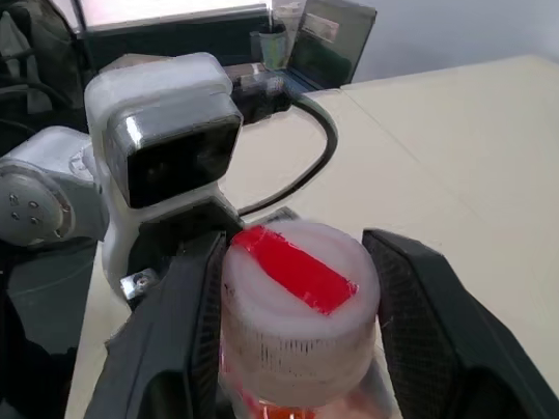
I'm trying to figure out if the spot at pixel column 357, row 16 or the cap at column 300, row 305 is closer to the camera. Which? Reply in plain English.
Of the two, the spot at pixel column 357, row 16 and the cap at column 300, row 305, the one nearest the camera is the cap at column 300, row 305.

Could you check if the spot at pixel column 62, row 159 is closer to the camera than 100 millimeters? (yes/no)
No

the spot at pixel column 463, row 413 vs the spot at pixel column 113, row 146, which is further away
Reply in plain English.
Ranking the spot at pixel column 463, row 413 and the spot at pixel column 113, row 146 by depth, the farther comes out as the spot at pixel column 113, row 146.

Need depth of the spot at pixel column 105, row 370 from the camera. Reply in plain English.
The spot at pixel column 105, row 370 sits 59 millimeters from the camera.

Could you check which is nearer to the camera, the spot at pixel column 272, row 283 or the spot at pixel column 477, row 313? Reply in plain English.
Of the spot at pixel column 272, row 283 and the spot at pixel column 477, row 313, the one in front from the camera's view is the spot at pixel column 477, row 313.

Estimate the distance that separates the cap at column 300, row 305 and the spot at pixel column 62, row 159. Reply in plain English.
The direct distance between the cap at column 300, row 305 and the spot at pixel column 62, row 159 works out to 203 millimeters.

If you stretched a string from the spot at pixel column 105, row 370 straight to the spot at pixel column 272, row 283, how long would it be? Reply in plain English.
The actual distance between the spot at pixel column 105, row 370 and the spot at pixel column 272, row 283 is close to 41 millimeters.

